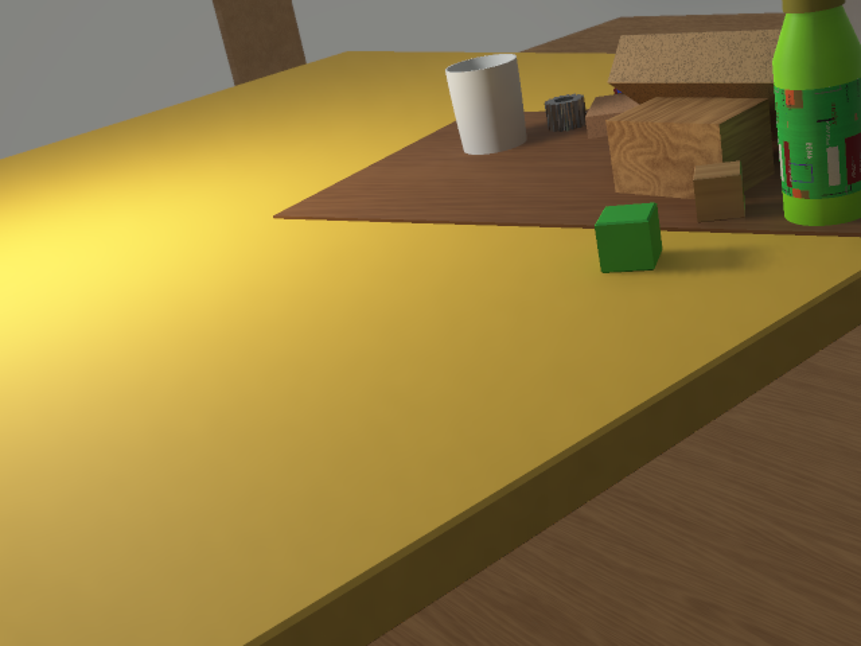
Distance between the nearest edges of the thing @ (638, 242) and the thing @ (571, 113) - 284 millimeters
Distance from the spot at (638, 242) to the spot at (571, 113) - 319 millimeters
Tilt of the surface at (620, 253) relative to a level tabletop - 90 deg
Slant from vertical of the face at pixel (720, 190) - 0 deg
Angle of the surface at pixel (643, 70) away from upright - 38 deg
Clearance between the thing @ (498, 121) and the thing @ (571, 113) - 19 millimeters
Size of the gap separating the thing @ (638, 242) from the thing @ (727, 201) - 37 millimeters
